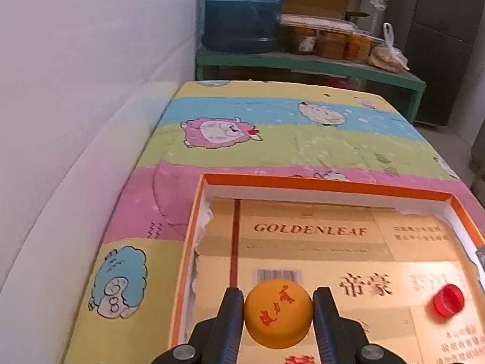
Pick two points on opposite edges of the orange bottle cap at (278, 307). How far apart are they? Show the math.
Physical size ≈ 3.0 cm
Endpoints: (278, 278), (278, 349)
Size in pixels = 349 − 278 = 71 px
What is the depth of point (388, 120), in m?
0.563
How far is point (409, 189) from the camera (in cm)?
31.7
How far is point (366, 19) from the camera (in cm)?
163.3
